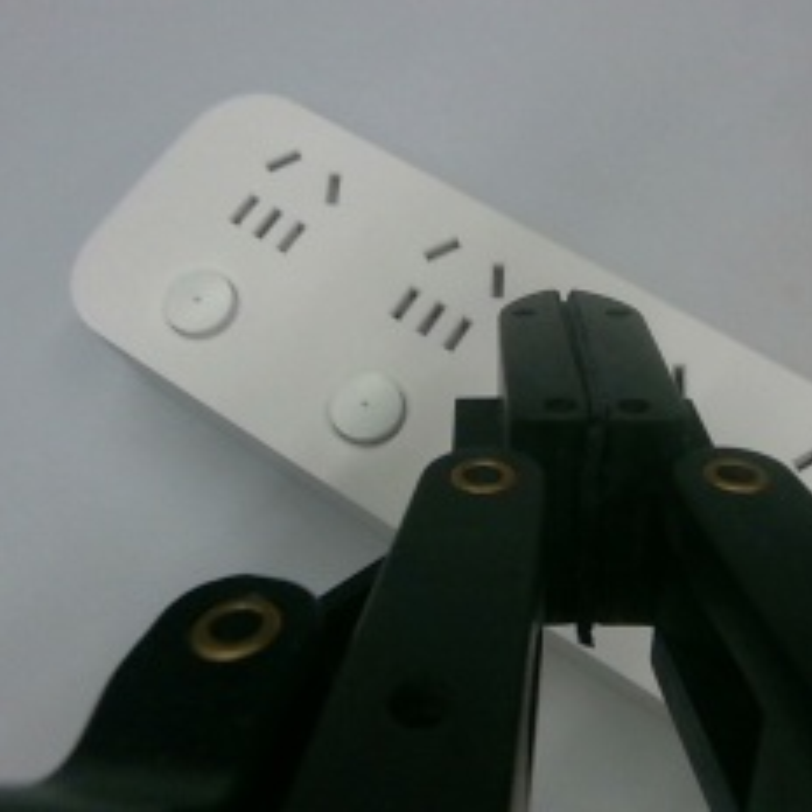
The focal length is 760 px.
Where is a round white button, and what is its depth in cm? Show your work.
Pixel: (369, 404)
Opposite edges: (343, 434), (393, 385)
Size in the image = sqrt((393 - 343)**2 + (434 - 385)**2) = 70 px
Actual size ~ 1.3 cm
Distance = focal length * actual size / size in the image = 760 * 1.3 / 70 = 14.1 cm
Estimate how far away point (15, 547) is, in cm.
16.9
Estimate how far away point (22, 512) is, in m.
0.17
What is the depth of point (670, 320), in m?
0.15
